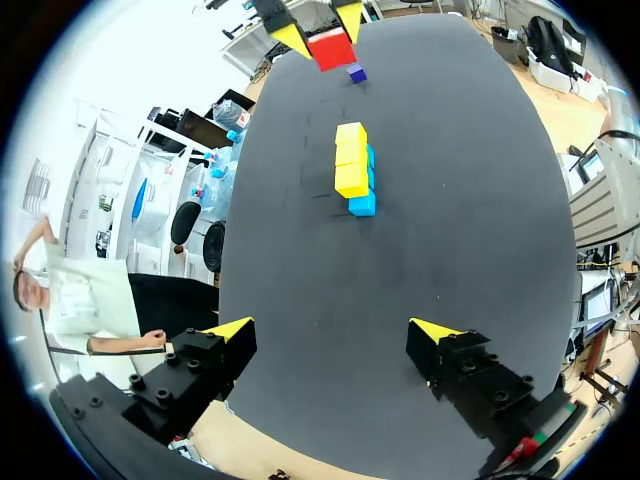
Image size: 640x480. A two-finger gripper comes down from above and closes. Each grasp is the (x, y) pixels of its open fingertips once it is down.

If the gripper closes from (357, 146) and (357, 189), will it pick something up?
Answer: No

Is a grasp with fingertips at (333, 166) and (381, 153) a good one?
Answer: Yes

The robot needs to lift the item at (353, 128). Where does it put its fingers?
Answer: [[331, 171], [383, 157]]

